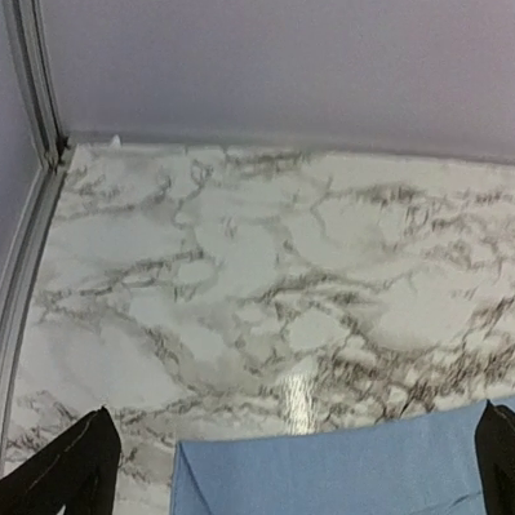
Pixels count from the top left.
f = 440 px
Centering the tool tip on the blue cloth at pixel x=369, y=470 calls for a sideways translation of 5.9 centimeters right.
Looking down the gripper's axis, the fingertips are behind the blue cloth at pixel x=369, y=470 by 12.8 centimeters.
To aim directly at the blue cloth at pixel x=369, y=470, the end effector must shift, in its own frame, down.
